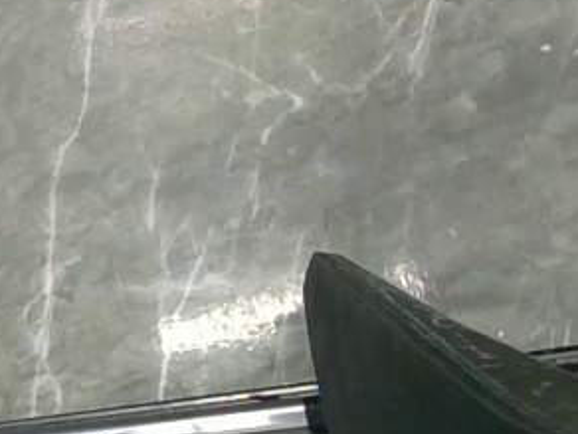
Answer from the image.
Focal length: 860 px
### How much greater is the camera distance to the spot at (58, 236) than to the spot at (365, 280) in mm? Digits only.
242

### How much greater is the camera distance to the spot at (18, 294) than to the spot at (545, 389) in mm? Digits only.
284

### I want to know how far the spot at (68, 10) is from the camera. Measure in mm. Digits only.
351

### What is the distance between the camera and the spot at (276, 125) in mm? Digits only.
359

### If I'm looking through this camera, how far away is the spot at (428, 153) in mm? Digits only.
359

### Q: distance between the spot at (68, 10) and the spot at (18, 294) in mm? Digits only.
130

